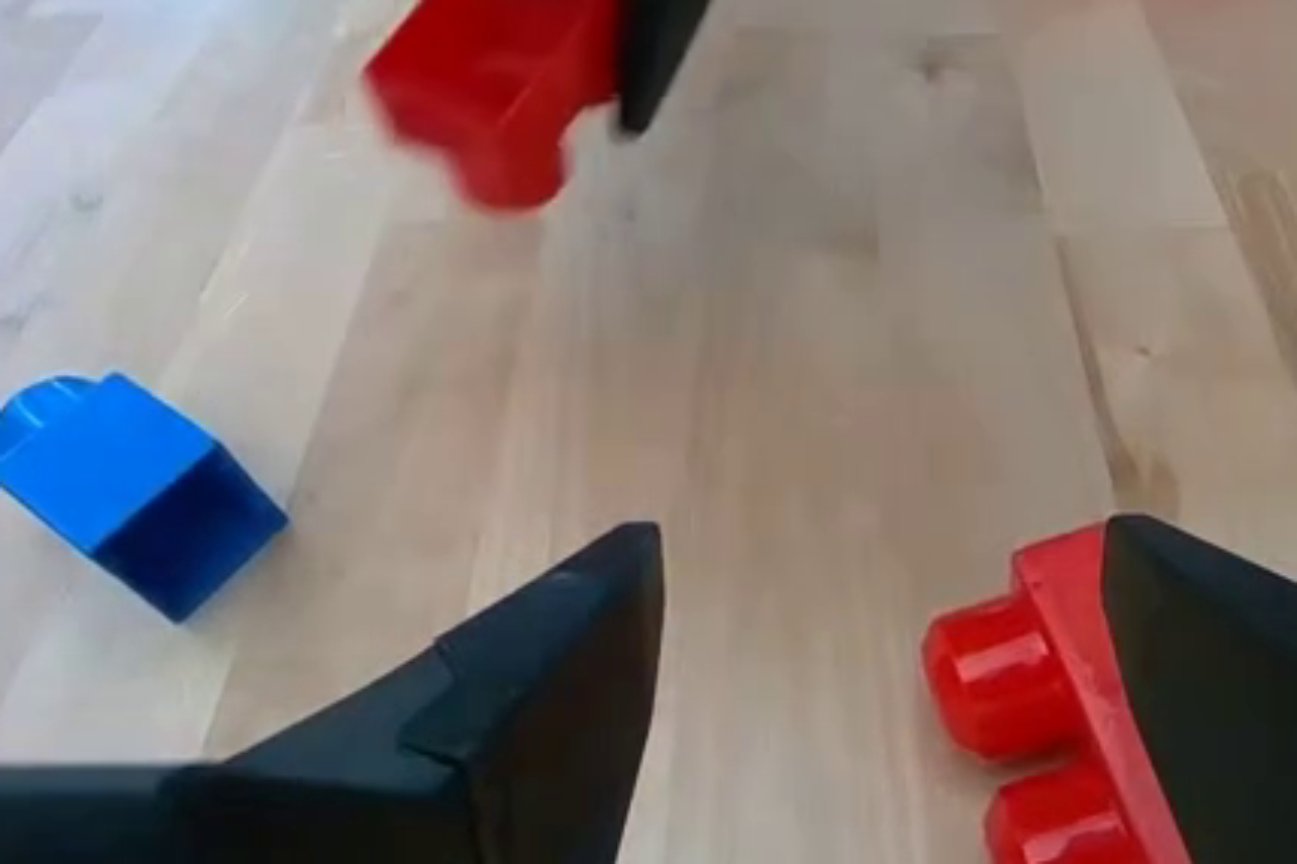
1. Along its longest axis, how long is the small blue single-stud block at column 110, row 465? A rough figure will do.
0.06 metres.
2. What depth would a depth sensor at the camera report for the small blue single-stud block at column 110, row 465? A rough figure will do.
0.20 metres.
